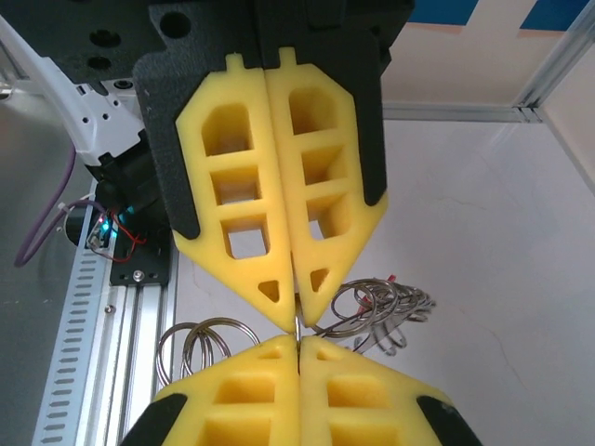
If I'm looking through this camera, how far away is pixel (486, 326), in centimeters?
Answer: The camera is 48.2 centimeters from pixel (486, 326).
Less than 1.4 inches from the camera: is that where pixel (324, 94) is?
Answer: no
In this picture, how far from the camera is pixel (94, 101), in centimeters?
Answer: That's 34.8 centimeters.
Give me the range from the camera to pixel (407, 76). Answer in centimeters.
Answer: 73.2 centimeters, roughly.
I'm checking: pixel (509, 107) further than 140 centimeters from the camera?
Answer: no
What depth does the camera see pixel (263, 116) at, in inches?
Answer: It's 3.2 inches away.
